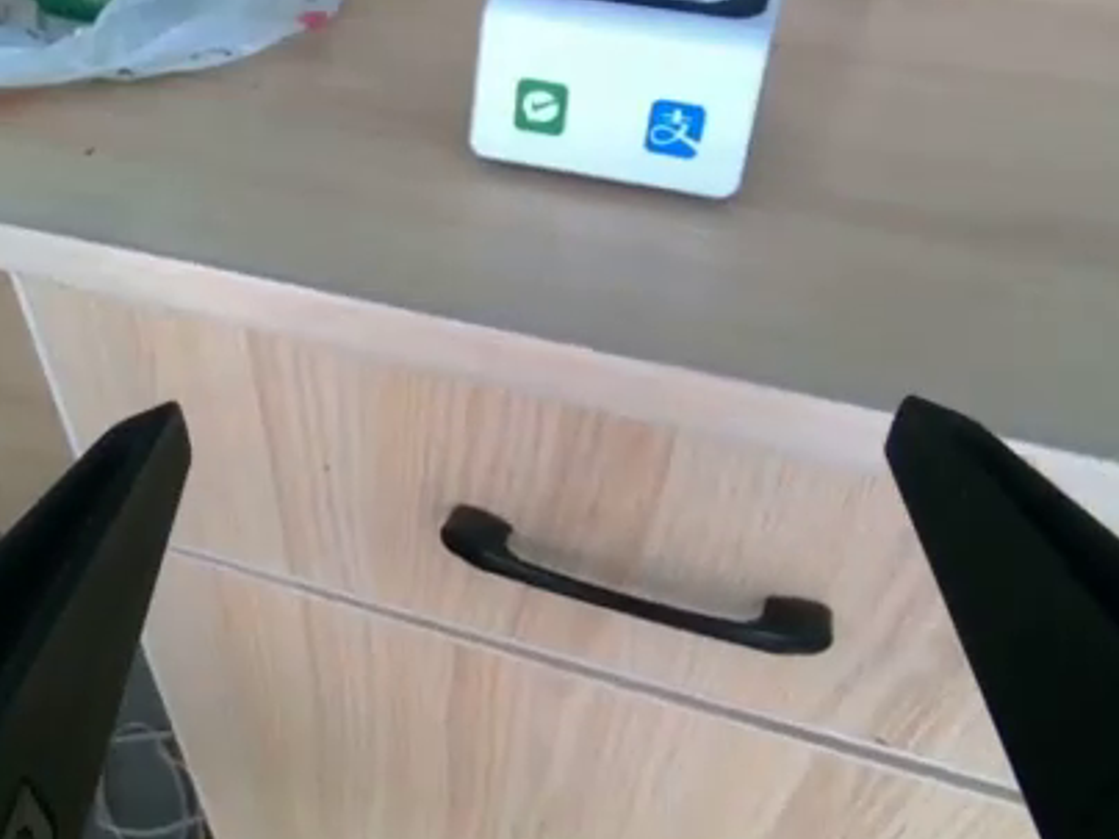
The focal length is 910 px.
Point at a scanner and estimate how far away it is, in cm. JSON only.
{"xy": [621, 81], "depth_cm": 27.7}
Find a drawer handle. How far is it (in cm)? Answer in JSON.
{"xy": [635, 582], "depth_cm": 29.3}
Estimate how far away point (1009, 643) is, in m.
0.098
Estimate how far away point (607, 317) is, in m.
0.264
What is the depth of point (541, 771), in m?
0.394
